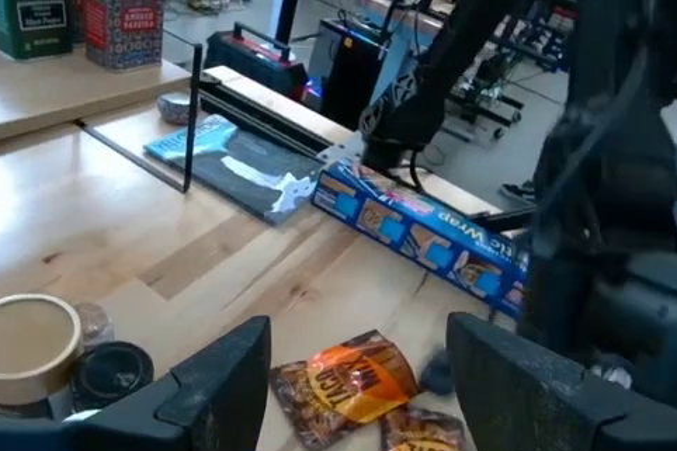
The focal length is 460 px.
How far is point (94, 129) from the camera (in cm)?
60.8
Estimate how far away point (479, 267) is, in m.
0.528
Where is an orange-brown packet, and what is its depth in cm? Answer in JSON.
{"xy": [339, 389], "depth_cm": 38.9}
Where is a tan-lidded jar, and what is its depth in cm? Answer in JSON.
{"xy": [20, 335], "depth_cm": 24.6}
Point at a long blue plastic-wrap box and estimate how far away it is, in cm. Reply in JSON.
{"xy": [429, 232], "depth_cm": 54.0}
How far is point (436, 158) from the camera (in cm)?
263.1
